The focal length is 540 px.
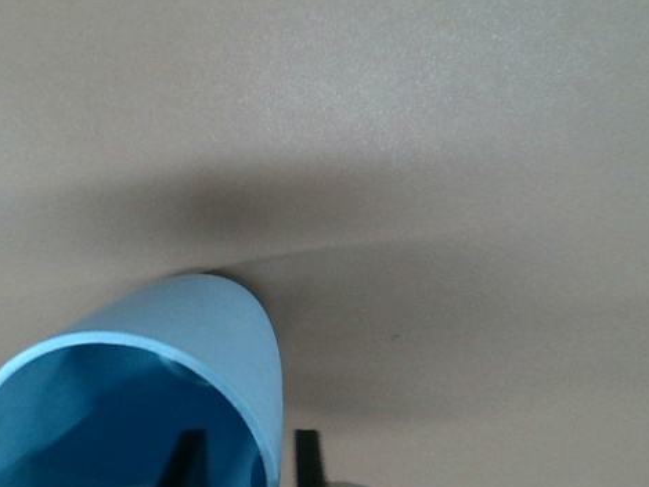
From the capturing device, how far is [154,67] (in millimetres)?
210

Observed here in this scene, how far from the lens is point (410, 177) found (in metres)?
0.218

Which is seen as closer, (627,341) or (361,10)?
(361,10)

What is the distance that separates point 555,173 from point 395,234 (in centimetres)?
6.6

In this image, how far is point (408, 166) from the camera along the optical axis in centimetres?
21.7

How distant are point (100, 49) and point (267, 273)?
112 mm

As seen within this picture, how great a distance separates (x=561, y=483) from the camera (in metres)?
0.243

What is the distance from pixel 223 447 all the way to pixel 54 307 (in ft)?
0.333

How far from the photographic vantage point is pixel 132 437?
0.626 feet

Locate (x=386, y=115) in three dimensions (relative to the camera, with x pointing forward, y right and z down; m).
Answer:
(0.213, 0.024, -0.050)

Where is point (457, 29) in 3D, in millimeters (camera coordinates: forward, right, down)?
(208, 49, -80)

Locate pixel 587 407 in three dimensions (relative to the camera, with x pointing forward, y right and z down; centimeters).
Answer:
(23.6, 11.3, 7.1)

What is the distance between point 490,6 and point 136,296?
167 mm

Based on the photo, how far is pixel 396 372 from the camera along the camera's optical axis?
23.3 centimetres

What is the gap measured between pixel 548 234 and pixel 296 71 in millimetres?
120

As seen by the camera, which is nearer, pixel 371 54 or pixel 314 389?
pixel 371 54

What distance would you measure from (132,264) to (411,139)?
12.7cm

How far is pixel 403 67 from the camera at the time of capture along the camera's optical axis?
21.0 centimetres

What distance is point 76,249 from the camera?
0.223m

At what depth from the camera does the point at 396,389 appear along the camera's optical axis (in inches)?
9.24

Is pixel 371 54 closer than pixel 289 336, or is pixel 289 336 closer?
pixel 371 54
